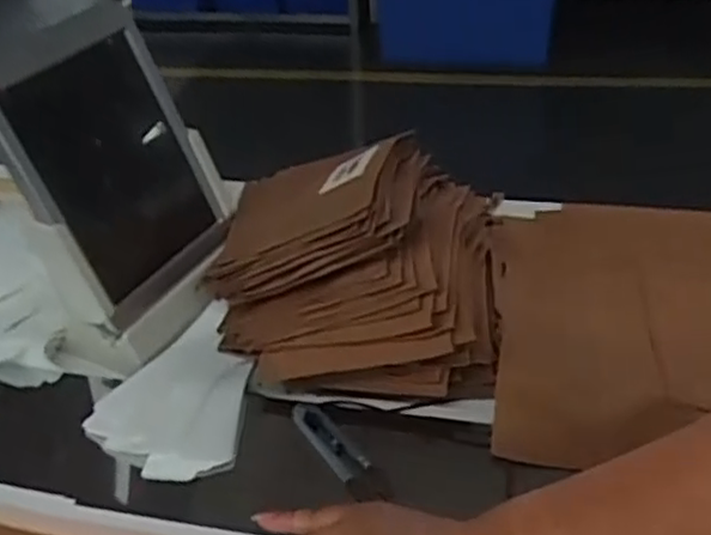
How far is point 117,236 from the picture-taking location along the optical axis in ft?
2.480

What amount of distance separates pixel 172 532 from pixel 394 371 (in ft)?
0.573

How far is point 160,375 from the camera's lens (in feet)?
1.873

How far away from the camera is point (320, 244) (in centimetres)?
55.9

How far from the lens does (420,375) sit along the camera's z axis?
539 millimetres

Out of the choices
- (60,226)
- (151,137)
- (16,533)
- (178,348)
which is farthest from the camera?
(151,137)

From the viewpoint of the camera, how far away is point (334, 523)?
42.9 cm

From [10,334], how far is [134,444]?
15.4cm

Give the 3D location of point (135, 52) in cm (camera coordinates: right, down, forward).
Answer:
(-16.2, -15.9, 58.6)

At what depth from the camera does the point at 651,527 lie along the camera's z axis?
367 millimetres

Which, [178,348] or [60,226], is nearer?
[60,226]

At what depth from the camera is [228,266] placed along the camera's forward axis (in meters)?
0.591

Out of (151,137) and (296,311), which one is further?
(151,137)

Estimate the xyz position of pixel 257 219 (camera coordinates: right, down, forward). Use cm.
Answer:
(-7.9, -3.9, 64.2)

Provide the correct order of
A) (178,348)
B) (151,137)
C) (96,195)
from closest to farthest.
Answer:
1. (178,348)
2. (151,137)
3. (96,195)

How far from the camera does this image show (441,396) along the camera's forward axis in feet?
1.807

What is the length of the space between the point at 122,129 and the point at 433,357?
0.329 m

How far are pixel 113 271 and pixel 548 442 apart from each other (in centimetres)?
47.0

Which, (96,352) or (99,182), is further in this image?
(99,182)

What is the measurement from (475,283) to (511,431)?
130mm

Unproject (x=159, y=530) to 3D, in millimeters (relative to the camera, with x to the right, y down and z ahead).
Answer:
(-116, 157, 470)

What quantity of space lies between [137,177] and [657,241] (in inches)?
17.71

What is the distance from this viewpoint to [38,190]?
1.699 ft
